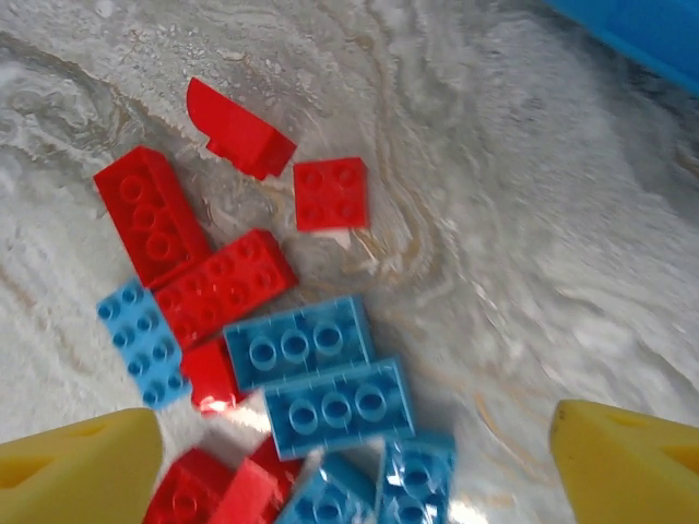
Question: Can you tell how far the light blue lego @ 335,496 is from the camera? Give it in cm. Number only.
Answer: 19.1

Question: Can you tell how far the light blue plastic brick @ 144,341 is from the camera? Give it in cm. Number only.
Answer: 21.2

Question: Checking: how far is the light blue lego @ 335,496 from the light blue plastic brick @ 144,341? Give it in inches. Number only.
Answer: 4.7

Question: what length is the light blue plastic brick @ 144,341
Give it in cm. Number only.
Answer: 6.2

